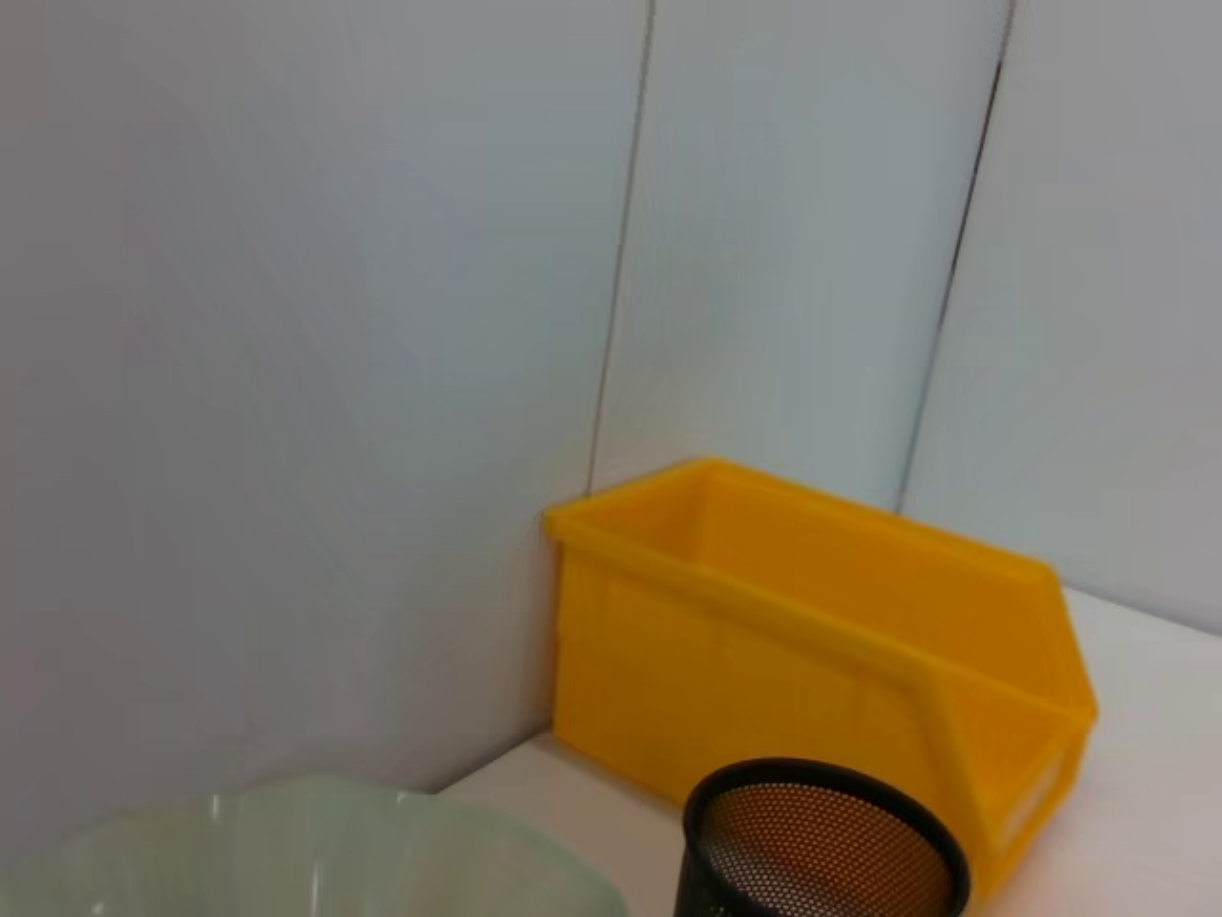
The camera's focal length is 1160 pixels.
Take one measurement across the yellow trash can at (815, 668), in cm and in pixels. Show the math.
True span: about 24.7 cm
Edges: (557, 574), (1080, 766)
Span in the image = sqrt((1080 - 557)^2 + (766 - 574)^2) = 557 px
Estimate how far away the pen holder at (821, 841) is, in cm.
35.8
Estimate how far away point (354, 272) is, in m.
0.396
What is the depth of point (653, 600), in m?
0.497
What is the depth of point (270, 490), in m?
0.396
